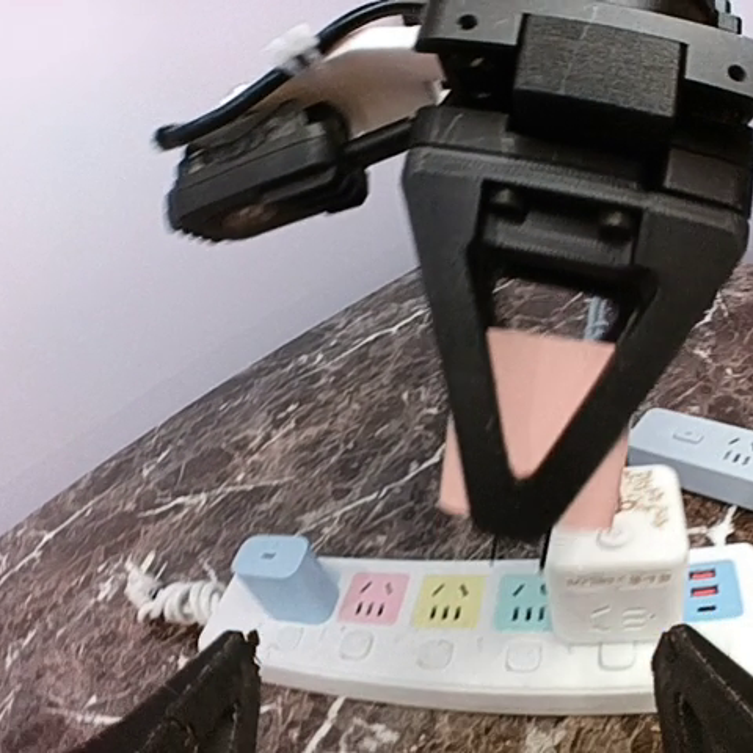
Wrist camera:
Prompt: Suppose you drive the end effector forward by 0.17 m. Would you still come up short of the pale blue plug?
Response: Nope.

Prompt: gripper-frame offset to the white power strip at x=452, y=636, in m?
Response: Left: 0.002 m, then down: 0.121 m, then forward: 0.104 m.

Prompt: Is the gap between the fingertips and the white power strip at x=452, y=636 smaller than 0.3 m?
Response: Yep.

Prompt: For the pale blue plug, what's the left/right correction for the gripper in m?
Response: Left: 0.086 m.

